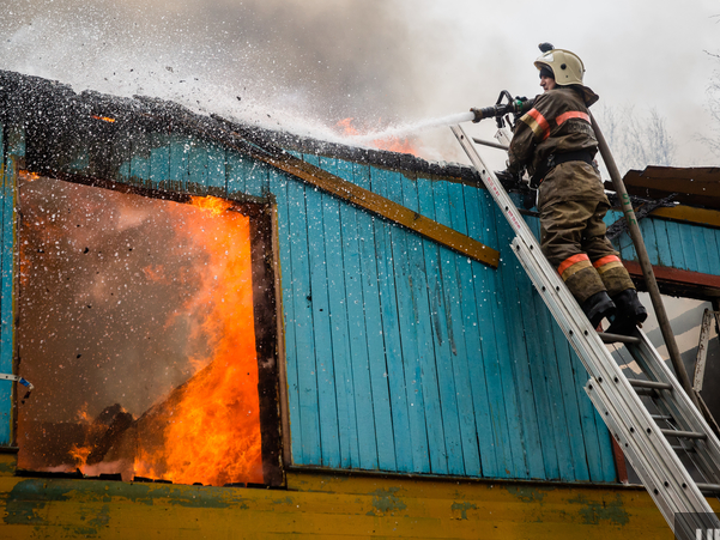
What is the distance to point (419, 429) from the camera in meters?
4.99

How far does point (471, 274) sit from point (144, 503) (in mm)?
3071

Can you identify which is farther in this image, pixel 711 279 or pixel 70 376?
pixel 70 376

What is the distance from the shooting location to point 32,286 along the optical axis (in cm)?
854

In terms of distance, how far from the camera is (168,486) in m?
4.05

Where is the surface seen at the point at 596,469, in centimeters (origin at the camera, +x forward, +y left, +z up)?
(549, -189, -160)

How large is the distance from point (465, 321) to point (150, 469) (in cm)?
526

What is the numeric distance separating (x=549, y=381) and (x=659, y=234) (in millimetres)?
2147

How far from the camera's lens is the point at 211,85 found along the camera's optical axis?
532cm

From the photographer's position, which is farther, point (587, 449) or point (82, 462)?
point (82, 462)

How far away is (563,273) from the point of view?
188 inches

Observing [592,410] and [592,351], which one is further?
[592,410]

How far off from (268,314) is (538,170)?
240 cm

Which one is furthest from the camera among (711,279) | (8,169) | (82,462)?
(82,462)

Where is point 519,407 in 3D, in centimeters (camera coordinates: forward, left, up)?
(544, -127, -109)

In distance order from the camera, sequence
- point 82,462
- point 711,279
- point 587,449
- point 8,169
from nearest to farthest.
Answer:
point 8,169 < point 587,449 < point 711,279 < point 82,462

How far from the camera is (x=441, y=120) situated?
5757mm

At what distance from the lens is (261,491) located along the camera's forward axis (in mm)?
4269

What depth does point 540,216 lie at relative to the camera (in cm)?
522

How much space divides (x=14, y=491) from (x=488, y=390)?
333 centimetres

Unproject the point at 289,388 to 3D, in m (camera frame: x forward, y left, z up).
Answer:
(4.65, 0.48, -0.81)

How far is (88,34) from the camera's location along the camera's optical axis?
14654 millimetres

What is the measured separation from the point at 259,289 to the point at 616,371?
2458mm
